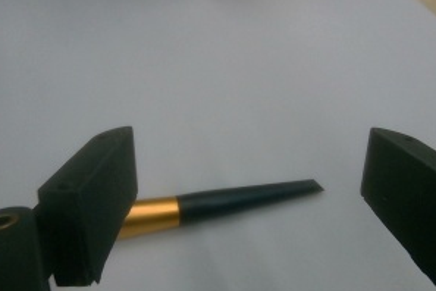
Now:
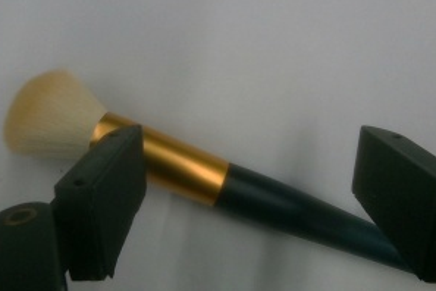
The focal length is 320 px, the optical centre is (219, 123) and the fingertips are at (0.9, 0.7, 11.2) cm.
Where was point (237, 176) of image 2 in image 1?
[194, 198]
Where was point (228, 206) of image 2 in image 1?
[196, 218]
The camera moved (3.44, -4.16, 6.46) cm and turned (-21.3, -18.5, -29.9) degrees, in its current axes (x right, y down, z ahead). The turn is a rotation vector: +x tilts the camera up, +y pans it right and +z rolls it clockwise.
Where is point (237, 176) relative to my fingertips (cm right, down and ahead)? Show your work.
Same point in image 1: (194, 198)
Lens distortion: small
With the camera's turn undone = (194, 198) rotated by (21.3, 18.5, 29.9) degrees = (291, 87)
Shift in y = 87 - 176 = -89 px
Pixels from centre = 87 - 123 = -36 px
Depth = (focal length · move down - pixels from centre · move ahead) / shift = (320 · (-4.16) - (-36) · 6.46) / (-89) = (-1331.2 - (-232.56)) / (-89) = -1098.64 / (-89) = 12.3 cm
Right of the camera = (x - centre x) · depth / focal length = (237 - 219) · 12.3 / 320 = 0.7 cm
Down from the camera = (y - centre y) · depth / focal length = (176 - 123) · 12.3 / 320 = 2.0 cm
From the fingertips = (right, down, depth) - fingertips = (0.7, 2.0, 12.3) - (0.9, 0.7, 11.2) = (-0.2, 1.3, 1.1) cm
Between the fingers? maybe
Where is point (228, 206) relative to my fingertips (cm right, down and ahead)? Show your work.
Same point in image 1: (196, 218)
Lens distortion: small
With the camera's turn undone = (196, 218) rotated by (21.3, 18.5, 29.9) degrees = (283, 104)
Shift in y = 104 - 206 = -102 px
Pixels from centre = 104 - 123 = -19 px
Depth = (focal length · move down - pixels from centre · move ahead) / shift = (320 · (-4.16) - (-19) · 6.46) / (-102) = (-1331.2 - (-122.74)) / (-102) = -1208.46 / (-102) = 11.8 cm
Right of the camera = (x - centre x) · depth / focal length = (228 - 219) · 11.8 / 320 = 0.3 cm
Down from the camera = (y - centre y) · depth / focal length = (206 - 123) · 11.8 / 320 = 3.1 cm
From the fingertips = (right, down, depth) - fingertips = (0.3, 3.1, 11.8) - (0.9, 0.7, 11.2) = (-0.6, 2.4, 0.6) cm
Between the fingers? no
